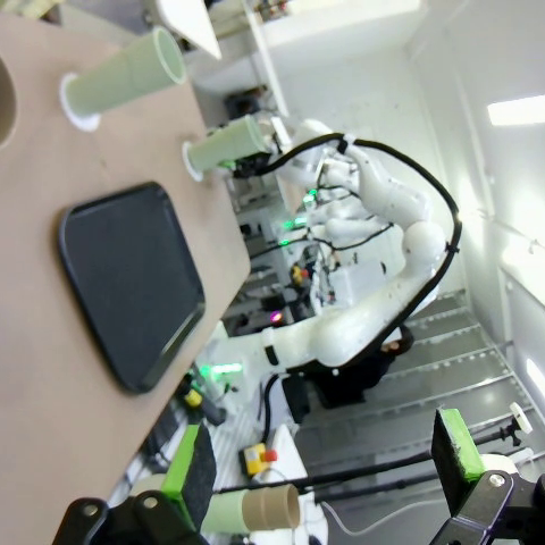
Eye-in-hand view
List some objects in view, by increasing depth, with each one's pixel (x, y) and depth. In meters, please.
light green cup: [152, 63], 0.458 m
black tray: [134, 277], 0.589 m
brown cup: [271, 508], 0.661 m
light green cup: [225, 513], 0.677 m
light green cup: [242, 137], 0.909 m

